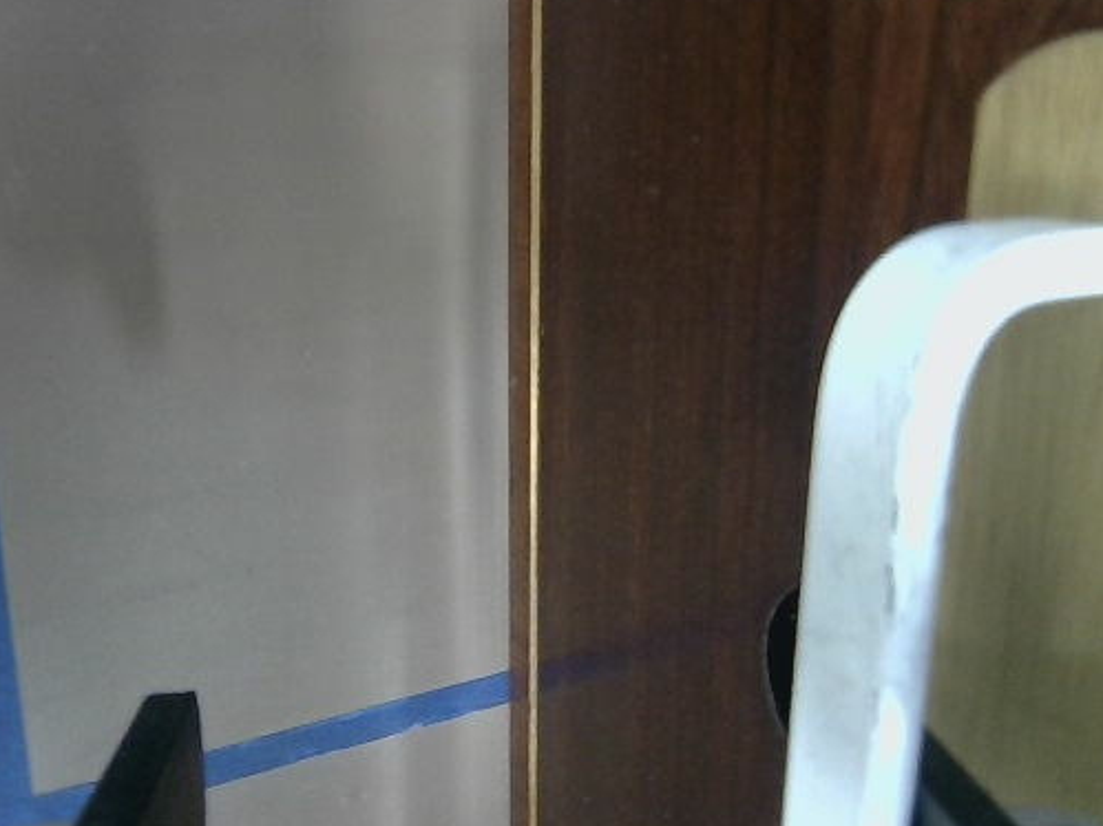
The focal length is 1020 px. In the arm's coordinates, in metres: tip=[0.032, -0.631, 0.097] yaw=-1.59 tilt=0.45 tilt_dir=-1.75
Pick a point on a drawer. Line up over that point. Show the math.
Drawer: pixel (686, 361)
Spot straight below the gripper: (300, 512)
Error right in the image ≈ 0.058 m
Error up in the image ≈ 0.044 m
Image right, in the arm's axes = (cos(yaw), sin(yaw)) = (cos(-1.59), sin(-1.59)) = (-0.019, -1.000)
Image up, in the arm's axes = (-sin(yaw), cos(yaw)) = (1.000, -0.019)
Move = error right × image right + error up × image up = 0.058 × (-0.019, -1.000) + 0.044 × (1.000, -0.019) = (0.043, -0.059) m
Target = tip + move = (0.032, -0.631) + (0.043, -0.059) = (0.075, -0.690) m
Distance to move = √(0.043² + (-0.059)²) = 0.073 m
Lined up before the move (within 0.02 m)? 0.073 ≥ 0.02, so no
